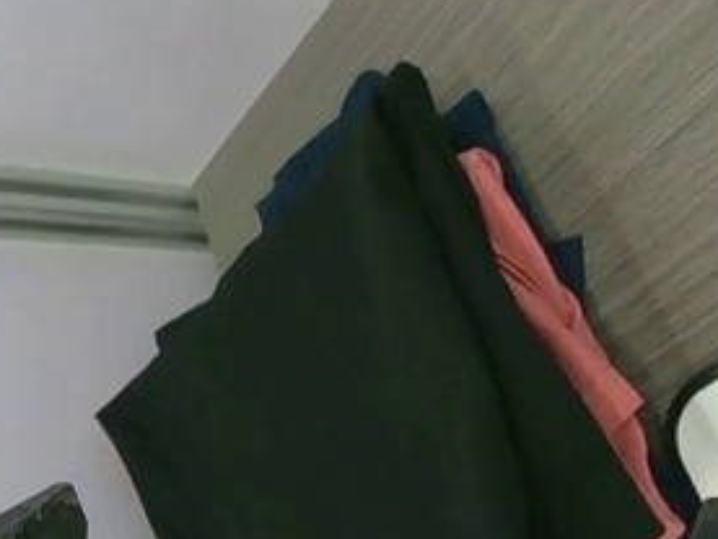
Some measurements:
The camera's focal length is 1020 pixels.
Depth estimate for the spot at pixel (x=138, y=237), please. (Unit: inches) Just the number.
24.7
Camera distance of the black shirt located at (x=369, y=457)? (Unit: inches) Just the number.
15.4
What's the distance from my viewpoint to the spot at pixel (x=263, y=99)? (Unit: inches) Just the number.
23.3
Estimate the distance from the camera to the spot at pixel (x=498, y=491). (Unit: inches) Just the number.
13.1
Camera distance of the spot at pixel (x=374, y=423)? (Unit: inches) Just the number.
15.2
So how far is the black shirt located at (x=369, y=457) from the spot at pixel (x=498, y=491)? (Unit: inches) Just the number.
2.8
